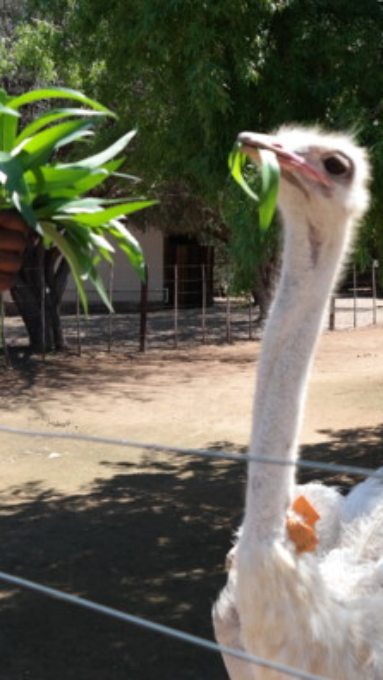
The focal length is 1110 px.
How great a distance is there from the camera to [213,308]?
2635 cm

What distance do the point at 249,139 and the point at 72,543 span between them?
5.60 meters

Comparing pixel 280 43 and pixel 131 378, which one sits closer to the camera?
pixel 280 43

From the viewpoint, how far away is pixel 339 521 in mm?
3844

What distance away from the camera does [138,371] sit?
1661 centimetres

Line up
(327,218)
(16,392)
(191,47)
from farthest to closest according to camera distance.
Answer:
(16,392) → (191,47) → (327,218)

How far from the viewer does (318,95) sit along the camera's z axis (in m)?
6.99

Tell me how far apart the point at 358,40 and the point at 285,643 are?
5.19 metres

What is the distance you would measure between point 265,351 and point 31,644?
3397 millimetres

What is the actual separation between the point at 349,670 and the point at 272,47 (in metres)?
5.24

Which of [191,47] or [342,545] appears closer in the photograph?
[342,545]

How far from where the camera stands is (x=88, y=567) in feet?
23.8

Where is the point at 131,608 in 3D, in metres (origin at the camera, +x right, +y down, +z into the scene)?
(-0.33, 1.50, 6.33)

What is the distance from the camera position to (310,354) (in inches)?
117

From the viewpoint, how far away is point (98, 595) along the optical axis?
21.8ft

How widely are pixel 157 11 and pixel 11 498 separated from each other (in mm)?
4234

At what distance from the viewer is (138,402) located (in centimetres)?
1387

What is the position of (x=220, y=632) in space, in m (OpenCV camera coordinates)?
(0.09, 0.84, 3.26)

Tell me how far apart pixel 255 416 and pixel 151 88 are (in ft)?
20.5

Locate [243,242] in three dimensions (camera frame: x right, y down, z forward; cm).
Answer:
(30, -57, 652)

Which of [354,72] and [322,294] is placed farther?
[354,72]

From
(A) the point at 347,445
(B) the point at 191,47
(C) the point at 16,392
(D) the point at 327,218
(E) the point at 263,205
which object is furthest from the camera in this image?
(C) the point at 16,392

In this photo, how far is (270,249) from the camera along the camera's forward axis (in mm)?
7578
